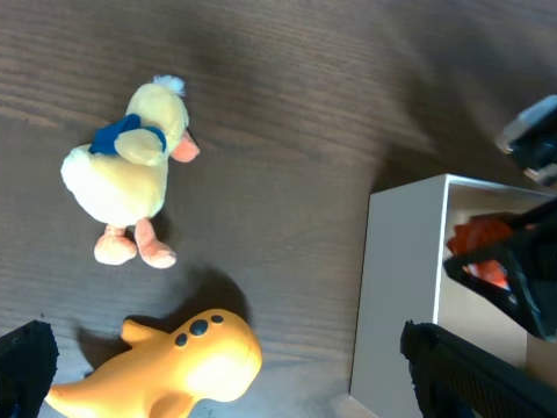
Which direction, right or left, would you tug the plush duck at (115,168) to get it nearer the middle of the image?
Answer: Right
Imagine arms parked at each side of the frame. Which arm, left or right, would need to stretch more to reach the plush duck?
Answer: Right
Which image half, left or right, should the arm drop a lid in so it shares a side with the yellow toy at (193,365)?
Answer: Left
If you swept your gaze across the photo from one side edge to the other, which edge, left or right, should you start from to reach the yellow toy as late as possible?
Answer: Right
